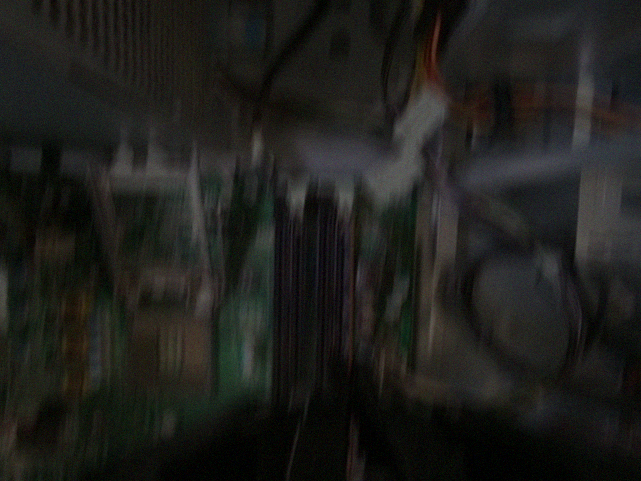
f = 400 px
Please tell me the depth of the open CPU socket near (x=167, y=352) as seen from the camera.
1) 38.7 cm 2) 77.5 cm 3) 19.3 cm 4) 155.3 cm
3
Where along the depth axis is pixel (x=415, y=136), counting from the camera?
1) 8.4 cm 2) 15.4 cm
2
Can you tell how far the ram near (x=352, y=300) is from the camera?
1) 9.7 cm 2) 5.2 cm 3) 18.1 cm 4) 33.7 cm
3
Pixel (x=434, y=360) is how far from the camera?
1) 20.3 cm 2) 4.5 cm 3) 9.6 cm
1
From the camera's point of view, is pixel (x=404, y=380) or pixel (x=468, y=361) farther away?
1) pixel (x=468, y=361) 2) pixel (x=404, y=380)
1
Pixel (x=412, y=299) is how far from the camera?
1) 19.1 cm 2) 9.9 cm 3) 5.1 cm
1
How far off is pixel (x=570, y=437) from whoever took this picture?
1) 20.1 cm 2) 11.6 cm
1
